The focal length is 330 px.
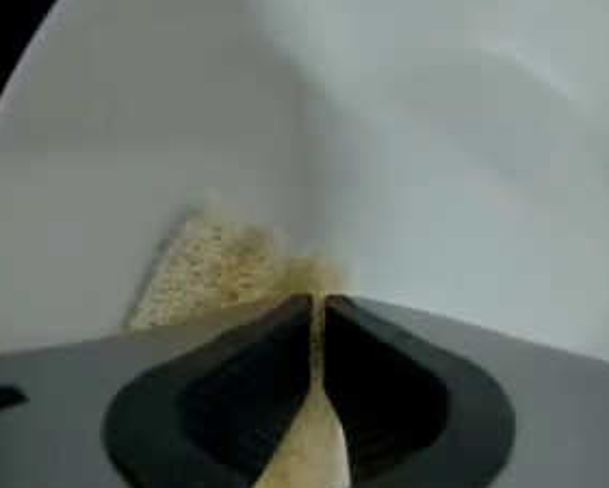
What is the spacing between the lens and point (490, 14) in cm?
11.0

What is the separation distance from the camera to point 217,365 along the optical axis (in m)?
0.074

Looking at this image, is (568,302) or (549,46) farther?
(568,302)

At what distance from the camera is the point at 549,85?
125 millimetres

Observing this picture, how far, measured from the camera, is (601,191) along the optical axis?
0.463 feet

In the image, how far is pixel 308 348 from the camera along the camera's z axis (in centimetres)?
11.6

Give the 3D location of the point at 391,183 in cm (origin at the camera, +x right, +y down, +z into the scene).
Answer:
(3.8, -2.6, 14.0)

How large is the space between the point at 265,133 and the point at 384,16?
7.5cm

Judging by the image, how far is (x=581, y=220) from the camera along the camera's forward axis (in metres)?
0.144

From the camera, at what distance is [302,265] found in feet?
0.444

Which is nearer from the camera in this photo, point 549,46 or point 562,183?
point 549,46

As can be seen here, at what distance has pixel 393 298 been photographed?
14.6 centimetres

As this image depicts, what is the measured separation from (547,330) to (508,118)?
111mm

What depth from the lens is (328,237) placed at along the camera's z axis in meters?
0.140

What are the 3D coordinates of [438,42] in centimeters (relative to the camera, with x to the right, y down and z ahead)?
(6.2, -8.8, 12.0)

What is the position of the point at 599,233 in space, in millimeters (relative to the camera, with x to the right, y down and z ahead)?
(160, 5, 145)

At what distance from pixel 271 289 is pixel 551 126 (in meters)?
0.156

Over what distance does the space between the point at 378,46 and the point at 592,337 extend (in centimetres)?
19.0

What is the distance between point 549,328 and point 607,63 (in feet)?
0.457
